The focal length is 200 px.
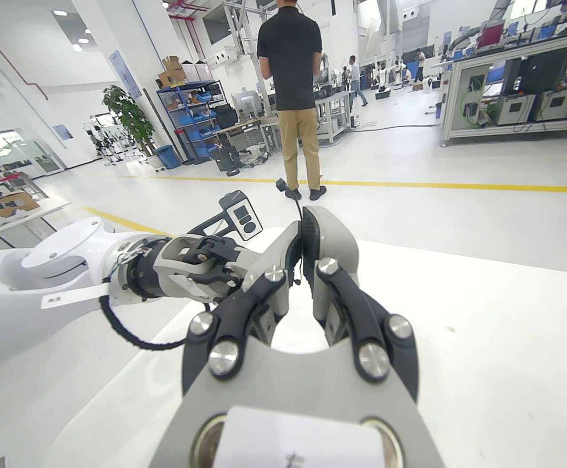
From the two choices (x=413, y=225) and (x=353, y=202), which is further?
(x=353, y=202)

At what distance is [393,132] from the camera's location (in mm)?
3659

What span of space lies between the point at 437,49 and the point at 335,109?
11.211ft

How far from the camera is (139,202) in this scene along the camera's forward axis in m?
3.39

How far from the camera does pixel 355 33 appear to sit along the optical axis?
5.30 meters

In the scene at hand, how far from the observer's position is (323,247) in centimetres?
9.6

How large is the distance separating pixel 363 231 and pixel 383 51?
6607 millimetres

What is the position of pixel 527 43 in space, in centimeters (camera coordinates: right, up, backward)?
(228.0, 176.3, -194.9)

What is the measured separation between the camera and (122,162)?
5738mm

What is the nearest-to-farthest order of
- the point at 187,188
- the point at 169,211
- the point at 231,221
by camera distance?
the point at 231,221, the point at 169,211, the point at 187,188

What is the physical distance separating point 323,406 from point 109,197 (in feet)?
17.68

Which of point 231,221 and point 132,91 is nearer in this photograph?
point 231,221

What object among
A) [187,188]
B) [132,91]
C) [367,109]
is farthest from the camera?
[367,109]

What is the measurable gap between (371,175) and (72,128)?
24.278 ft

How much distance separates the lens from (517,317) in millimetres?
321

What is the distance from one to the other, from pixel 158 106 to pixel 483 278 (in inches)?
232.91

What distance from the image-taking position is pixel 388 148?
3070mm

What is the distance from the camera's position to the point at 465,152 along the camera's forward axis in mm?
2409

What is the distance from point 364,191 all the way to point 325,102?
220.0 centimetres

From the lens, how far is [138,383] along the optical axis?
35.2 centimetres

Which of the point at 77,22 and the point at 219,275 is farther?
the point at 77,22

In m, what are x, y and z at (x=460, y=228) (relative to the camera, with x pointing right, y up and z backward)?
(1.178, -0.074, -1.448)

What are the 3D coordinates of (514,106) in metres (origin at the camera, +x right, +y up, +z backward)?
(2.368, 1.248, -2.180)
